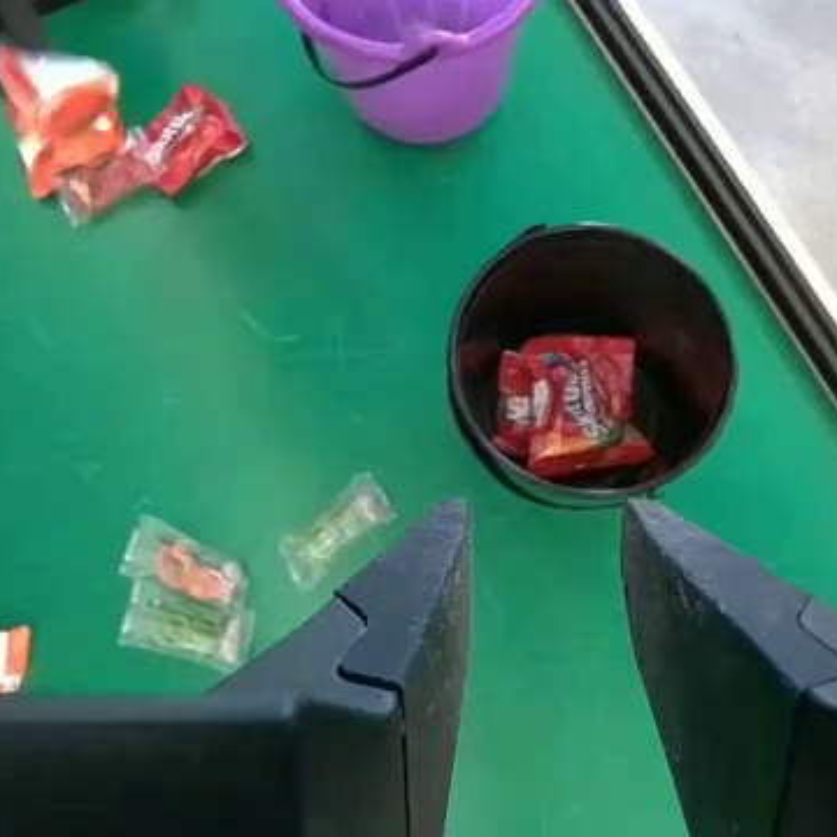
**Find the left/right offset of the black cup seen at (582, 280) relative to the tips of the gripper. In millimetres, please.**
Close to 40 mm right.

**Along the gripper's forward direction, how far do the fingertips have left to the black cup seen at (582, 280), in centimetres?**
Roughly 34.5 cm ahead of the tips.

